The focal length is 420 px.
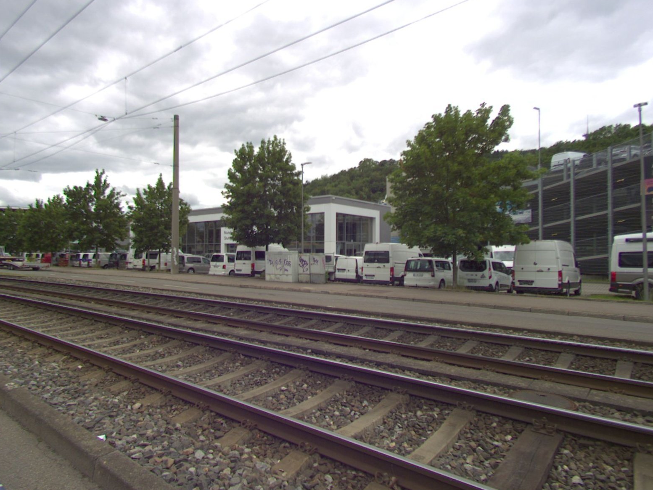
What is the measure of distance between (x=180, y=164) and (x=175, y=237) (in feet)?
16.5

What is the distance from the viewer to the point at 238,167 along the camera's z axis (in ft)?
81.8

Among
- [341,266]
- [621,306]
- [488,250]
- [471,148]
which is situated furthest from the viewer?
[341,266]

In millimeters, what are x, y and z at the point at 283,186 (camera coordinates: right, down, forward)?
(-2620, -3459, 25132)

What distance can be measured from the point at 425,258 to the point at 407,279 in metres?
1.46

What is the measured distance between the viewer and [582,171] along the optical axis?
36.4 metres

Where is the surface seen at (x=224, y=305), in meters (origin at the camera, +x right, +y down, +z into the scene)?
(-2.68, 1.54, 10.86)

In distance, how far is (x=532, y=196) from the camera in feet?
58.4

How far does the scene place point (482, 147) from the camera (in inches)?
721

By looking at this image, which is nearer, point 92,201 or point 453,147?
point 453,147

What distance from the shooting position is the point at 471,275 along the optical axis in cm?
2043

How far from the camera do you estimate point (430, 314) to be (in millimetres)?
10055

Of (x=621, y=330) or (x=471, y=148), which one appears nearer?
(x=621, y=330)

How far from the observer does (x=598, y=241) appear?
3507cm

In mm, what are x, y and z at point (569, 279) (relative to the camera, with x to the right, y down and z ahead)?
(10421, 1421, 19015)

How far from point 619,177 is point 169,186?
3316 centimetres

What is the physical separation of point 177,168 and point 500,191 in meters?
20.8

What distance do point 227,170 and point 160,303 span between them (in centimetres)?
1631

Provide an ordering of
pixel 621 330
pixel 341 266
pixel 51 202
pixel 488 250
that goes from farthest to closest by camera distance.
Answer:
pixel 51 202 > pixel 341 266 > pixel 488 250 > pixel 621 330

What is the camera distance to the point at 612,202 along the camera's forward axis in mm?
28214

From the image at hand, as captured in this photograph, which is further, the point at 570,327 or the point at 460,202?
the point at 460,202

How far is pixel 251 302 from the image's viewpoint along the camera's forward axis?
11508mm

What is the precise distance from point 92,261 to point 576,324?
46.4 m
